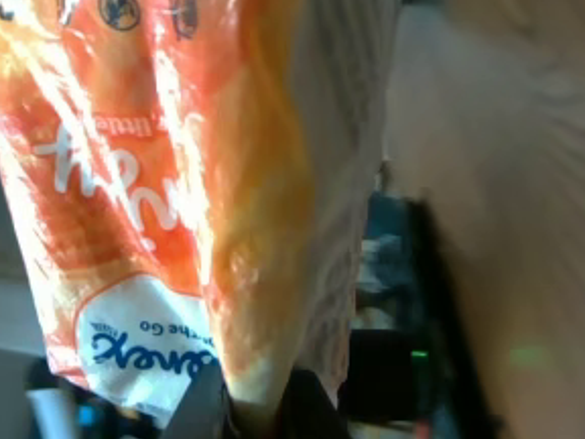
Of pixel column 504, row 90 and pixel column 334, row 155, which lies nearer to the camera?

That's pixel column 334, row 155.

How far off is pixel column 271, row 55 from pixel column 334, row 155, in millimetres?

Roughly 18 millimetres.

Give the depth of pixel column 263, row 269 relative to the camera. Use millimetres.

Roughly 84 millimetres from the viewpoint.

